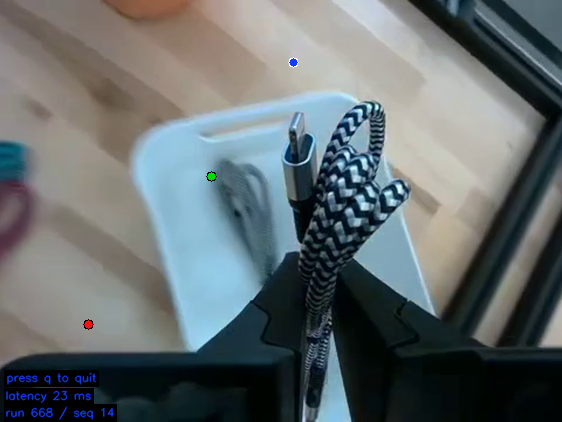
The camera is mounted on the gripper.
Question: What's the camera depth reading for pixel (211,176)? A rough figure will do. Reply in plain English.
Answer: 28 cm, roughly.

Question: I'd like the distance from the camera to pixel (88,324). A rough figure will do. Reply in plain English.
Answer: Depth: 25 cm.

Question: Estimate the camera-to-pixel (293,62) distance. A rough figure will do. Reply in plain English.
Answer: Close to 31 cm.

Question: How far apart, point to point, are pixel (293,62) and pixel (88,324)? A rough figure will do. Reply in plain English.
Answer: ~24 cm

